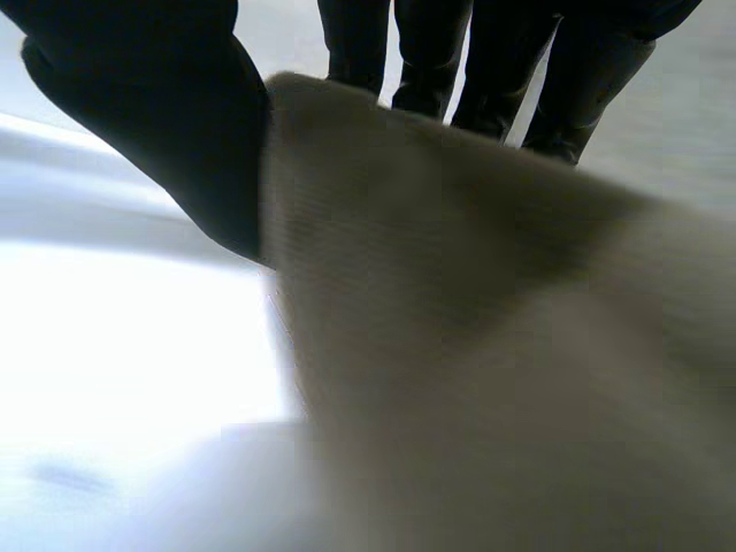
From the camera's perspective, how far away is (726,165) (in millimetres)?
577

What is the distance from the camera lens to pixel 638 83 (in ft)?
2.23

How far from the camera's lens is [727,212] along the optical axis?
0.57 meters

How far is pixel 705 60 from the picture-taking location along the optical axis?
61.0cm

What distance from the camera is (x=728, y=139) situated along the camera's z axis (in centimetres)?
57.9

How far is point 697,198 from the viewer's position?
1.967ft

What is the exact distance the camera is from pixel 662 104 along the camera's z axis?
648 millimetres

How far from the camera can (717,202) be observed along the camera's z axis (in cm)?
58.1
